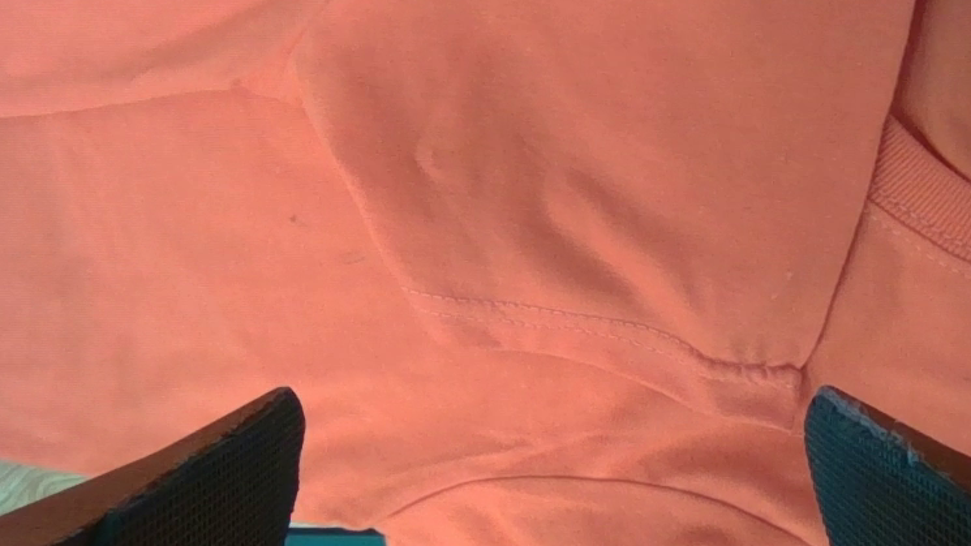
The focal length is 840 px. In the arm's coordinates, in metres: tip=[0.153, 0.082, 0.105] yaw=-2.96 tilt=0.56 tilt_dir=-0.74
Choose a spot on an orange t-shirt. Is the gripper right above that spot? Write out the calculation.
Orange t-shirt: pixel (570, 137)
Going straight down, the gripper lands at: (687, 213)
Error right in the image ≈ -0.033 m
Error up in the image ≈ 0.018 m
Image right, in the arm's axes = (cos(yaw), sin(yaw)) = (cos(-2.96), sin(-2.96)) = (-0.984, -0.181)
Image up, in the arm's axes = (-sin(yaw), cos(yaw)) = (0.181, -0.984)
Move = error right × image right + error up × image up = -0.033 × (-0.984, -0.181) + 0.018 × (0.181, -0.984) = (0.036, -0.012) m
Target = tip + move = (0.153, 0.082) + (0.036, -0.012) = (0.189, 0.070) m
Length of the move = √(0.036² + (-0.012)²) = 0.038 m
Lined up (within 0.02 m)? 0.038 ≥ 0.02, so no
